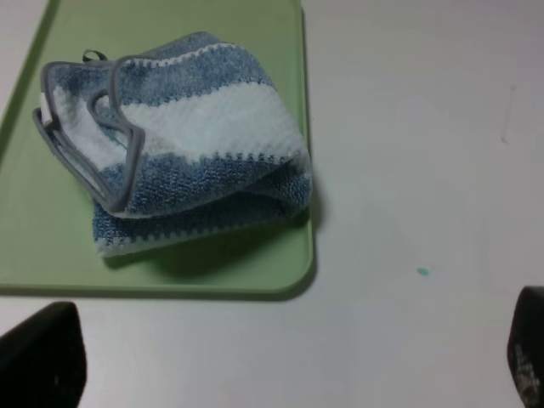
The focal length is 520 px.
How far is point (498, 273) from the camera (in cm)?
39.8
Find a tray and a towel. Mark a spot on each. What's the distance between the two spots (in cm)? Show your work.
Tray: at (48, 257), depth ≈ 38.7 cm
Towel: at (178, 133), depth ≈ 36.1 cm
Difference in the image plane ≈ 13.4 cm
Depth difference = 38.7 - 36.1 = 2.6 cm
Straight-line distance = sqrt(difference in the image plane^2 + depth difference^2) = sqrt(13.4^2 + 2.6^2) = 13.6 cm
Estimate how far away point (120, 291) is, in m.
0.374
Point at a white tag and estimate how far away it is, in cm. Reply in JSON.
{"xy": [46, 114], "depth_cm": 36.9}
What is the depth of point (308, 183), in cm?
38.7
